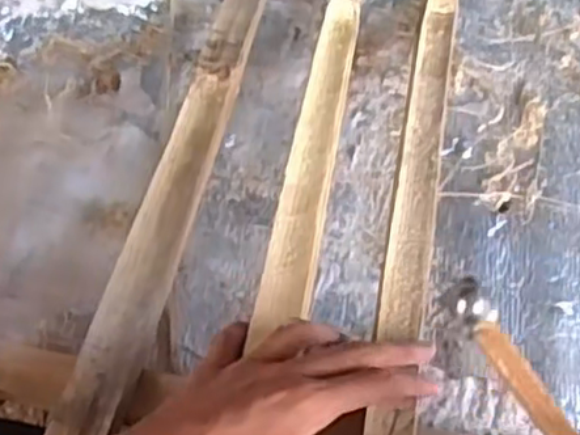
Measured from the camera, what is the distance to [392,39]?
2.534 feet

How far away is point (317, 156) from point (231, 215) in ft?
0.296

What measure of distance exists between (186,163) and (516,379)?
29.4 centimetres

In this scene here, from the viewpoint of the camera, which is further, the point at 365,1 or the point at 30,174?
the point at 365,1

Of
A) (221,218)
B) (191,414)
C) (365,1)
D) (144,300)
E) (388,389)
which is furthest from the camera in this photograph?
(365,1)

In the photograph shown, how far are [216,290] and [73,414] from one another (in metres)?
0.191

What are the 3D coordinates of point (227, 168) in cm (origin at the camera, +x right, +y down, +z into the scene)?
(-5.2, -4.0, 70.1)

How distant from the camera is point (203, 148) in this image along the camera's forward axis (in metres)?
0.630

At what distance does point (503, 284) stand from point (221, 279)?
0.216 metres

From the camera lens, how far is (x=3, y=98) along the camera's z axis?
28.71 inches

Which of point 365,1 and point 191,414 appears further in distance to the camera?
point 365,1

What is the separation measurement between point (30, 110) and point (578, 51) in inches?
19.03

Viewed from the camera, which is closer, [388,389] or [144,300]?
[388,389]

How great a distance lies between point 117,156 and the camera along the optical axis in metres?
0.699

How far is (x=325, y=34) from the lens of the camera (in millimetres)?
743

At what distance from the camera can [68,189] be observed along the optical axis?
671 mm

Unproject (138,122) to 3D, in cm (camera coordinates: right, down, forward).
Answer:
(-12.8, -8.0, 71.9)

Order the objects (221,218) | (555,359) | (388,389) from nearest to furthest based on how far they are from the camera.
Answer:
(388,389) < (555,359) < (221,218)

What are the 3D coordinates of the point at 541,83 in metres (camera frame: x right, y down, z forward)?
(0.222, -0.118, 0.752)

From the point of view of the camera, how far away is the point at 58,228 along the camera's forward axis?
654 millimetres

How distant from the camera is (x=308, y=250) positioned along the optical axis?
0.575m

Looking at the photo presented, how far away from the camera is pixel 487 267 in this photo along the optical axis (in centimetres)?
65.7

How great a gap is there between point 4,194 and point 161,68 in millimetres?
184
